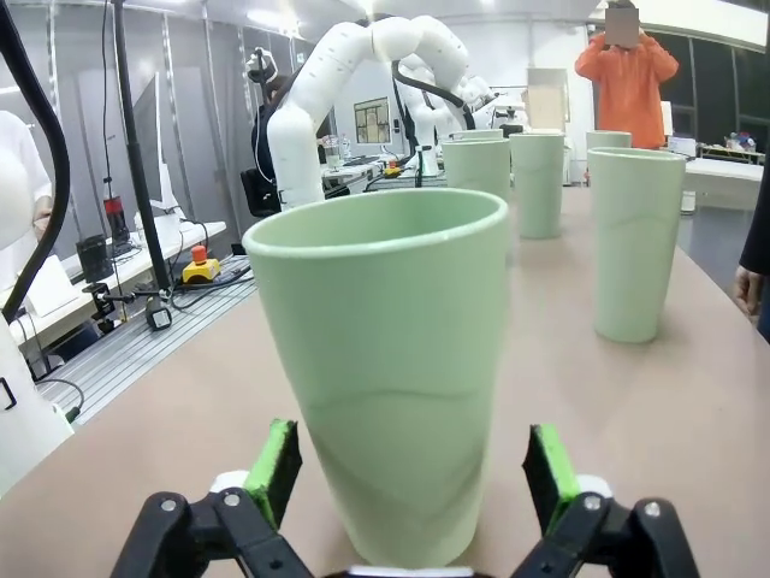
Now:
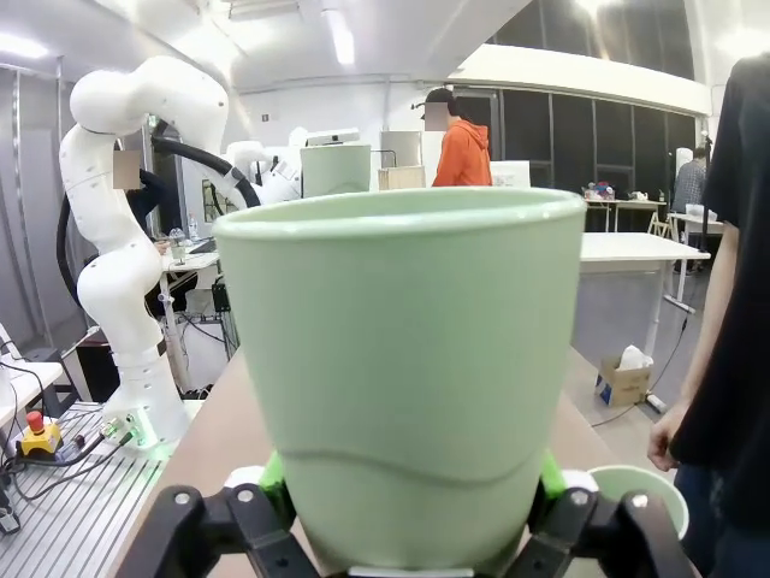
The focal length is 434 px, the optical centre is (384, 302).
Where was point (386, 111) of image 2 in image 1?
[531, 48]
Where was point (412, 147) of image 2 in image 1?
[559, 84]
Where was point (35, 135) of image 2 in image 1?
[187, 71]
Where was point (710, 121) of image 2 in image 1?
out of view
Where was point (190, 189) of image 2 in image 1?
[341, 112]
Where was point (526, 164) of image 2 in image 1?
[668, 108]
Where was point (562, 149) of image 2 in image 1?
[705, 96]
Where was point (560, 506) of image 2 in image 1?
on the gripper
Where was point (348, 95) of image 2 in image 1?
[492, 33]
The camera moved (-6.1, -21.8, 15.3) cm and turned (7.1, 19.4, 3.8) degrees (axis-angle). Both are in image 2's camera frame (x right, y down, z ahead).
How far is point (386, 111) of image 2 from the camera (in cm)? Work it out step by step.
Match in image 1: (531, 48)
Lens distortion: too large to triangulate
Depth: about 540.3 cm
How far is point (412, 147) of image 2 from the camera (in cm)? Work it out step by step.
Match in image 1: (559, 84)
Lens distortion: too large to triangulate
Depth: about 562.1 cm
